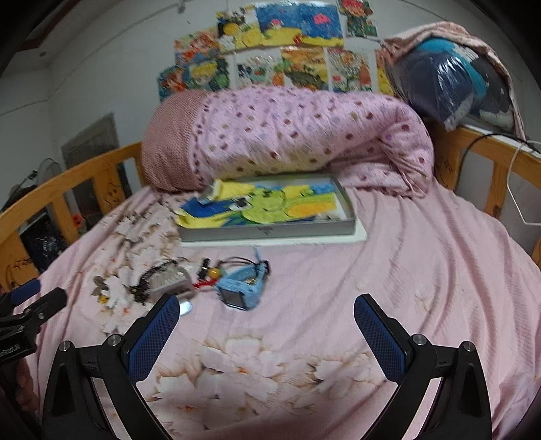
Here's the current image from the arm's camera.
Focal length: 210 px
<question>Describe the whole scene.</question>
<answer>A bed with a wooden frame is covered in pale pink bedding with a floral print, and a rolled or bunched pink cover lies across the far end. A shallow rectangular container and a group of small items, some blue and some dark, sit on the bedding. Colourful pictures hang on the pale wall behind, and dark gripper fingers reach in from the bottom of the view.</answer>
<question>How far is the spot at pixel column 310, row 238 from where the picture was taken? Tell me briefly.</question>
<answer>Looks like 36.6 centimetres.</answer>
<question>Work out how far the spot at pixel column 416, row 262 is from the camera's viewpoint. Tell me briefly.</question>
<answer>About 25.2 centimetres from the camera.</answer>
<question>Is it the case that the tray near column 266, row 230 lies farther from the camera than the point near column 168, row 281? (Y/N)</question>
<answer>Y</answer>
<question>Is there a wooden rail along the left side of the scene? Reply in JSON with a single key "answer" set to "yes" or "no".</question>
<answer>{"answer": "yes"}</answer>
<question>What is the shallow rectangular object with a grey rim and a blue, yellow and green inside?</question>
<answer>A tray</answer>
